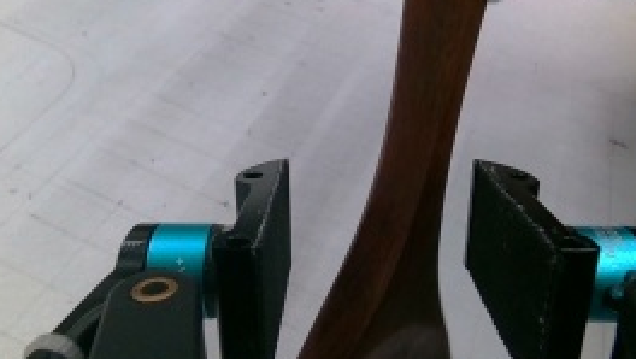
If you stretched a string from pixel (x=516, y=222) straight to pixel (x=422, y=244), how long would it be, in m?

Approximately 0.016 m.

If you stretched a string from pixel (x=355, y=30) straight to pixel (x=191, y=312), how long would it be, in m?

Approximately 0.271 m.

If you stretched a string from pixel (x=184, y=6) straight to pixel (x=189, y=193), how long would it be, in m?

Approximately 0.138 m.

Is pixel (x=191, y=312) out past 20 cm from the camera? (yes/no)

no

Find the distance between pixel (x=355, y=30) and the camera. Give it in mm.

The camera is 310 mm from pixel (x=355, y=30).

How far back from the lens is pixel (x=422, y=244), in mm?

86 mm from the camera.

